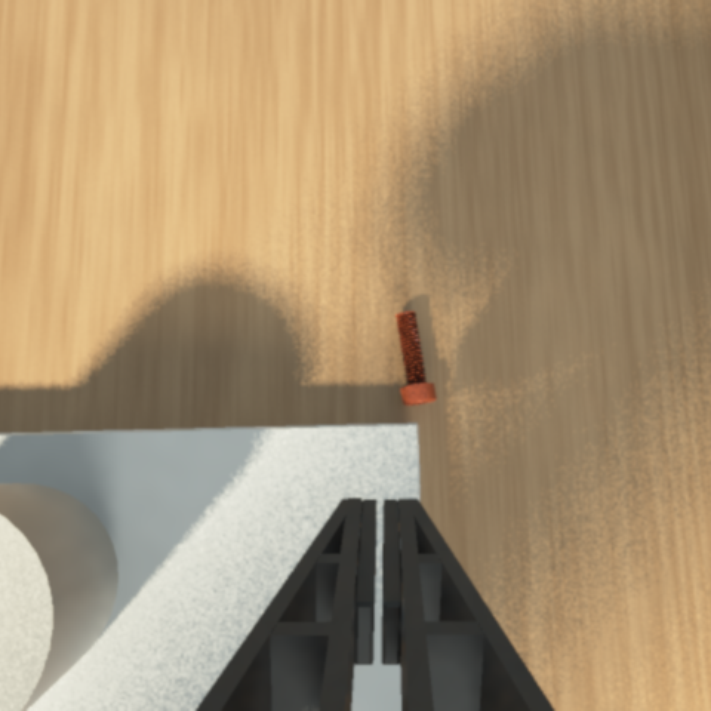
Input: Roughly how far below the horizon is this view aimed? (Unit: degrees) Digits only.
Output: 78
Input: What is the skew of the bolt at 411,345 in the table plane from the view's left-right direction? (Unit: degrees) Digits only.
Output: 81
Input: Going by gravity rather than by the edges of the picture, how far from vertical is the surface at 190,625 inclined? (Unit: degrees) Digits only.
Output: 90
